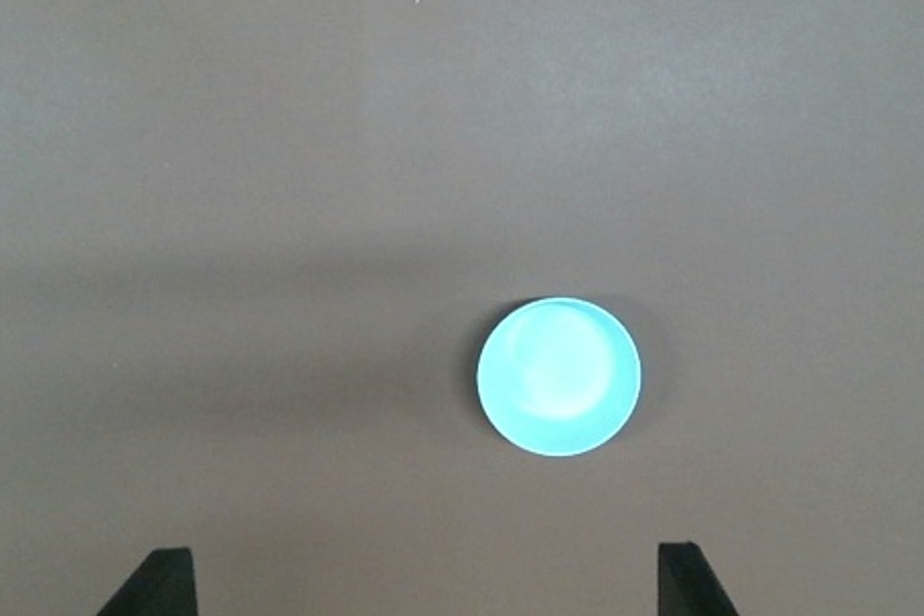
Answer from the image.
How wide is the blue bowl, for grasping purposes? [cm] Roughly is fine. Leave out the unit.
12

